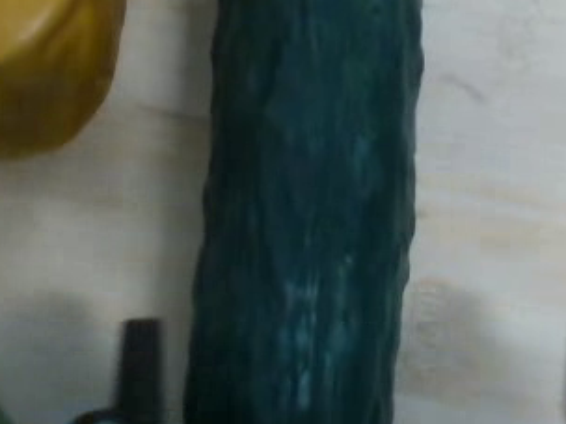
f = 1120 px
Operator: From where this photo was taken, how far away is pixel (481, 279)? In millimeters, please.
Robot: 241
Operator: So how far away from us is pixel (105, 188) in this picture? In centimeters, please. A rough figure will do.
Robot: 23
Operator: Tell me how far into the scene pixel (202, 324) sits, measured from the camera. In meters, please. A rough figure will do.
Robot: 0.20
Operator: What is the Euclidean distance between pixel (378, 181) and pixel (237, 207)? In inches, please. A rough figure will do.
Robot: 1
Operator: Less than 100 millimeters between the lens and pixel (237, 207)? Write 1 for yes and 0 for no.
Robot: 0
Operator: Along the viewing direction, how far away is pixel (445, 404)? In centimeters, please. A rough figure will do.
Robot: 24
